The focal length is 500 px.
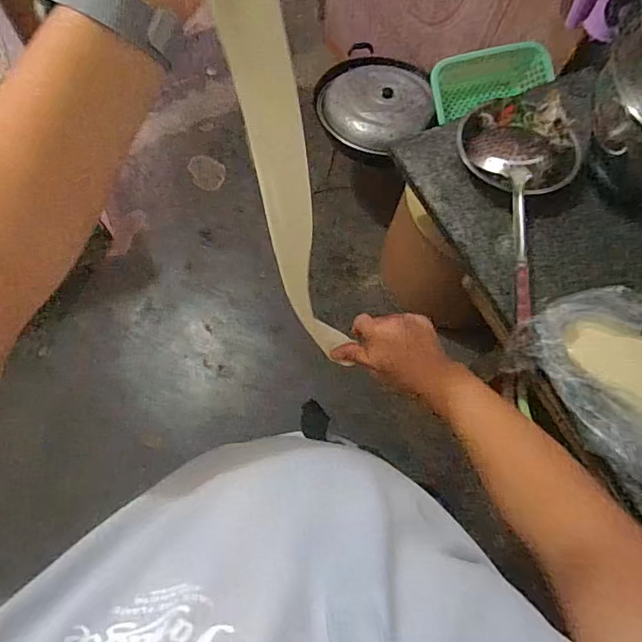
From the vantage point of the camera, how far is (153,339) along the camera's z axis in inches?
58.19

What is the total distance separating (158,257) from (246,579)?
4.733 ft

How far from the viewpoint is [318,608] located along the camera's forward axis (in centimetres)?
24.5

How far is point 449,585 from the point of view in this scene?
0.979 ft

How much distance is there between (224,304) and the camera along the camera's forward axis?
152.4cm

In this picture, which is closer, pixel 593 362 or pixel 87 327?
pixel 593 362

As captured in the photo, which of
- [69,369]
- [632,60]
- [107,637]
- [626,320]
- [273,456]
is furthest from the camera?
[69,369]

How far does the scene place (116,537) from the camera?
0.925 feet

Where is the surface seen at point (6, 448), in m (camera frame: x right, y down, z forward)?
(-0.843, 0.330, 1.272)

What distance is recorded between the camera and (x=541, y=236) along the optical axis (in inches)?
33.65

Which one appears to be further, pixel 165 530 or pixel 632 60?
pixel 632 60

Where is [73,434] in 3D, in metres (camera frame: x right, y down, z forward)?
(-0.702, 0.307, 1.356)

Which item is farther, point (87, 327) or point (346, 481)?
point (87, 327)

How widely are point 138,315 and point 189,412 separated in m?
0.34

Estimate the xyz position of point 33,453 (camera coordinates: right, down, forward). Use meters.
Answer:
(-0.784, 0.345, 1.302)

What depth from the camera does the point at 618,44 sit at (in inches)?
28.84

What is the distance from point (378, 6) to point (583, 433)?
1.25 m

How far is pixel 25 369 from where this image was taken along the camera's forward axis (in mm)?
1342

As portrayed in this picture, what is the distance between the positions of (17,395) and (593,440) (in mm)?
1336

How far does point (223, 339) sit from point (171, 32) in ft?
4.24

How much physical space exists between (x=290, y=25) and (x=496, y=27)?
4.882 feet

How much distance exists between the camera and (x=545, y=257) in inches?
33.82

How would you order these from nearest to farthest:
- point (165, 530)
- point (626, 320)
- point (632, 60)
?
point (165, 530)
point (632, 60)
point (626, 320)
